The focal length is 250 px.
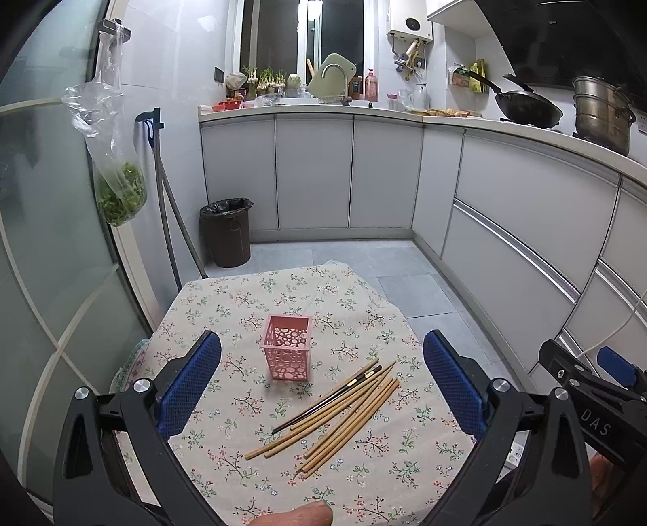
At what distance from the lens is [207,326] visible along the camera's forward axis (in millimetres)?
528

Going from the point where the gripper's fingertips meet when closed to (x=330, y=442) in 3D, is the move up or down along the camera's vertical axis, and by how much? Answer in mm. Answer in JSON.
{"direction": "down", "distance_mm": 241}

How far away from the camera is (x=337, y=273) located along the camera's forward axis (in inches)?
27.96

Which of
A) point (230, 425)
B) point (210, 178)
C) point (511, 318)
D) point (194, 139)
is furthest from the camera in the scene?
point (210, 178)

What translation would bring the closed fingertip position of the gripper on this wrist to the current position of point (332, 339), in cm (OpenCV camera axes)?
(2.0, 12.5, 38.6)

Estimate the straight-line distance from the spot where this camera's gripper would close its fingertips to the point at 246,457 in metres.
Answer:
0.324

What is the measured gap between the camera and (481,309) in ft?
2.790

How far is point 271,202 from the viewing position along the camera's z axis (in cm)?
134.1

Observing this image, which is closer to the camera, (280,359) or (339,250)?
(280,359)

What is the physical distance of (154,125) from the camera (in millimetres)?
516

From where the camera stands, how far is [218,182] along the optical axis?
1.242m

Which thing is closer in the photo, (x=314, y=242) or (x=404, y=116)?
(x=404, y=116)

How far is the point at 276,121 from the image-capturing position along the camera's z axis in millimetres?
1108

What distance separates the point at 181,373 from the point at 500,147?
100.0 cm

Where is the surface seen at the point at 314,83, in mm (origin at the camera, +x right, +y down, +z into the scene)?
(-59, -1162, 1290)

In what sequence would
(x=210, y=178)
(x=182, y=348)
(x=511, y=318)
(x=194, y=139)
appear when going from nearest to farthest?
(x=182, y=348)
(x=511, y=318)
(x=194, y=139)
(x=210, y=178)

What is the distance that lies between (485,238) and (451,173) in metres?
0.377

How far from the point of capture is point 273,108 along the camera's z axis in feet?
3.469

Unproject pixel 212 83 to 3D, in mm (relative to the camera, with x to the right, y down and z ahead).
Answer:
(-674, -1091, 1100)

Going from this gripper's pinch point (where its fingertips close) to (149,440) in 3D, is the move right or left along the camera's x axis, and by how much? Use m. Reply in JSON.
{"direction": "left", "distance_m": 0.046}

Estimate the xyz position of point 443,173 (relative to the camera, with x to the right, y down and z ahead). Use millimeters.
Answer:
(590, -447, 1069)

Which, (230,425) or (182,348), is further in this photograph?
(182,348)

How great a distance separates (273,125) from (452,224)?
1011mm

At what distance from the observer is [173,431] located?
0.060 meters

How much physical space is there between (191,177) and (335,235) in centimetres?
88.1

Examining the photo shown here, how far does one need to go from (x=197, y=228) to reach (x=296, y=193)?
1.857 ft

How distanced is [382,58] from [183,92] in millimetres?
1445
